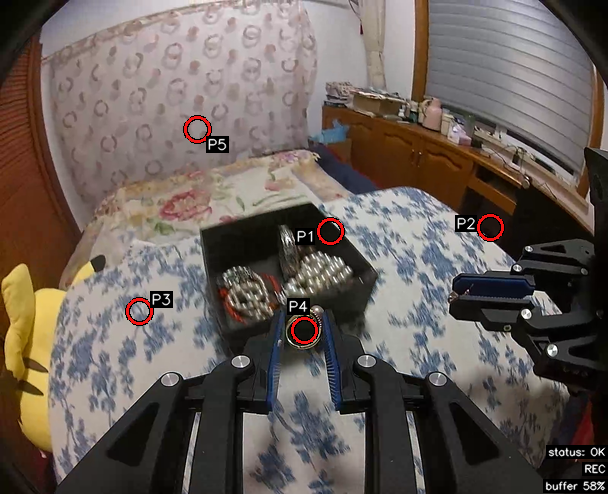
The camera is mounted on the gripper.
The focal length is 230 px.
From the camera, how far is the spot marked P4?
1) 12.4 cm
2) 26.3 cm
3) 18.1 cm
1
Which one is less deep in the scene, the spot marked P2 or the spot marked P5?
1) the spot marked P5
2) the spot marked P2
2
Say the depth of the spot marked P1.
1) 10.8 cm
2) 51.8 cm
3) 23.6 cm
3
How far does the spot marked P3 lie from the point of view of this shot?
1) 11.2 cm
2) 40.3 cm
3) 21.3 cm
3
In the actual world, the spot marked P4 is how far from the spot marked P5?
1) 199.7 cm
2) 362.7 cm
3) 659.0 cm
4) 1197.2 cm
1
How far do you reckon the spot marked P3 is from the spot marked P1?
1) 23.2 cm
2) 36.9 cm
1
